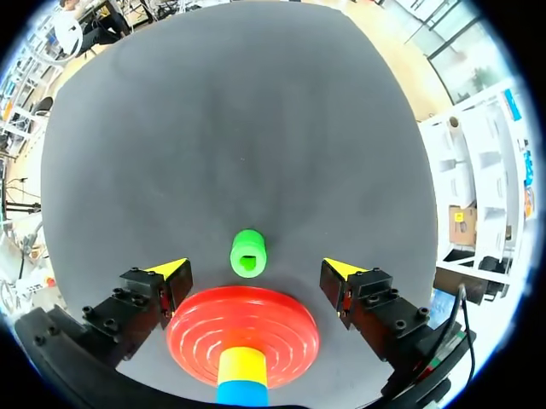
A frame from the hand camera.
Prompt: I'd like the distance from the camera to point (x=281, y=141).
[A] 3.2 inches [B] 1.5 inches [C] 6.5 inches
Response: C

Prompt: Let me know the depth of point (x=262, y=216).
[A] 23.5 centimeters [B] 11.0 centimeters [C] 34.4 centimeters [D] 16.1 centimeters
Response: D

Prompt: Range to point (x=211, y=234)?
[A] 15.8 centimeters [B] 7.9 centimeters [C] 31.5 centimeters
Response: A

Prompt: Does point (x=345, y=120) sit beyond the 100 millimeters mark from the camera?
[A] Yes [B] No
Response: A

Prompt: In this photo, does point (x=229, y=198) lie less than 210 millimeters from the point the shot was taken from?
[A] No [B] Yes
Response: B

